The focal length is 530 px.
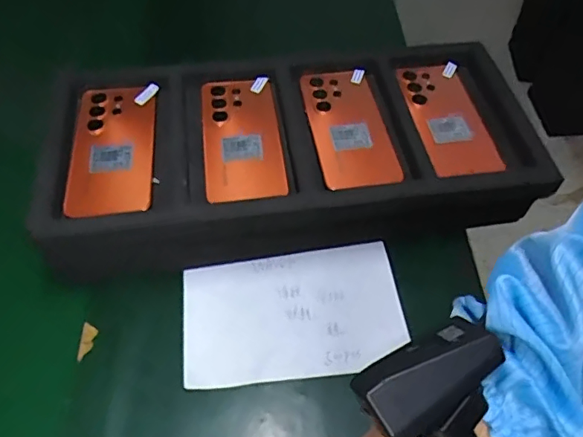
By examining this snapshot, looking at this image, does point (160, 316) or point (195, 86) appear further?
point (195, 86)

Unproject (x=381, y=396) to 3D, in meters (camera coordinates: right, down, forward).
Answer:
(0.040, 0.080, 0.237)

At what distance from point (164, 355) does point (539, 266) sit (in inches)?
12.82

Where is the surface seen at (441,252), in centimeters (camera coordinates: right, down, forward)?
(16.0, 3.6, 56.3)

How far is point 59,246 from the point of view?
46.0 centimetres

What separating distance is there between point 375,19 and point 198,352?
70.4 centimetres

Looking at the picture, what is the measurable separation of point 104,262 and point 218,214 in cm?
12.0

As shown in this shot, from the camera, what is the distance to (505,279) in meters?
0.266

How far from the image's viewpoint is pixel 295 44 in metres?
1.131

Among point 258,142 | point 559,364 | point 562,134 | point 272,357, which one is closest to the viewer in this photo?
point 559,364

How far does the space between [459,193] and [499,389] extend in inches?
9.92

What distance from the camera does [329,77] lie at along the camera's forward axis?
58.9cm

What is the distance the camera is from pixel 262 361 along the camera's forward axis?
0.474 meters

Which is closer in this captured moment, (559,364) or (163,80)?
(559,364)

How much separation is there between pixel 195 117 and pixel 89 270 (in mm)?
185

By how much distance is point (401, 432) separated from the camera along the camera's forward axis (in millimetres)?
237

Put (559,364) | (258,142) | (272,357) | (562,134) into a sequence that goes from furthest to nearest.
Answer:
(562,134)
(258,142)
(272,357)
(559,364)

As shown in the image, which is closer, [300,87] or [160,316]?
[160,316]

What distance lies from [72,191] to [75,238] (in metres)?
0.050

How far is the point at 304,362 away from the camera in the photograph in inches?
18.76

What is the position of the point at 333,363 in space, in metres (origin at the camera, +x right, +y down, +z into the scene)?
(0.038, 0.132, 0.477)

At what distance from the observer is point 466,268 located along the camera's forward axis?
559 millimetres

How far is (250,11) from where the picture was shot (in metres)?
1.127
